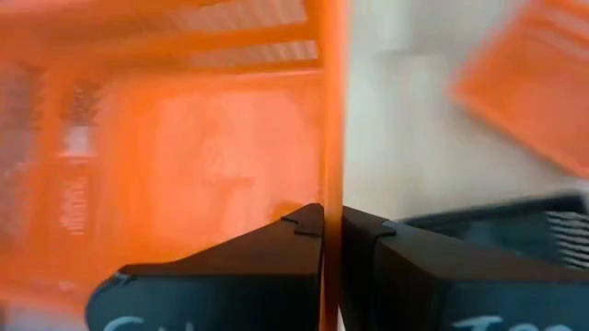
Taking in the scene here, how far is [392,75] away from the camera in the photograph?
1.229 ft

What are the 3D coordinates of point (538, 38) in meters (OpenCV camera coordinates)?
(0.258, -0.139, 0.315)

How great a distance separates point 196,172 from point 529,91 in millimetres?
343

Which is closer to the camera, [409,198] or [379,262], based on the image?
[379,262]

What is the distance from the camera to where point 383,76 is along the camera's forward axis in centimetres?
38.0

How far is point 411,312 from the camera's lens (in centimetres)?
4.6

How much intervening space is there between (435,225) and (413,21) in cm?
26.0

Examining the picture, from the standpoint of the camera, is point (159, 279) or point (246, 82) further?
point (246, 82)

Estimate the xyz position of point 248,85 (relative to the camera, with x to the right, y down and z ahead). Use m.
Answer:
(-0.035, -0.060, 0.213)

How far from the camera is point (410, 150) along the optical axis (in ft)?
1.104

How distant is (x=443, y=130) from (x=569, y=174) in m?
0.118

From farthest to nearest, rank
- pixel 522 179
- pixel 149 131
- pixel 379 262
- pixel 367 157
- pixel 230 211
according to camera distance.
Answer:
pixel 367 157
pixel 522 179
pixel 149 131
pixel 230 211
pixel 379 262

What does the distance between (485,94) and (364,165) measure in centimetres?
15.2

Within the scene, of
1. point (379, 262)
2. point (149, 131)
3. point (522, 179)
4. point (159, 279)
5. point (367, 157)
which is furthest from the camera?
point (367, 157)

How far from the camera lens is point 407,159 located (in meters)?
0.336

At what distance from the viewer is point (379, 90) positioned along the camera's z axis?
1.235ft

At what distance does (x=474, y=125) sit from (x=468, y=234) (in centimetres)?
11.6

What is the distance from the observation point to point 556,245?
26.5cm

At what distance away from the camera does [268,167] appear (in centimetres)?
20.0

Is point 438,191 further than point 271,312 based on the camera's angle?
Yes

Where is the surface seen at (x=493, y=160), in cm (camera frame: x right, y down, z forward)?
(20.0, -0.8, 30.1)

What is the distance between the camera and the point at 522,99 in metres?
0.312

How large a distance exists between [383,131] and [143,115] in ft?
0.843
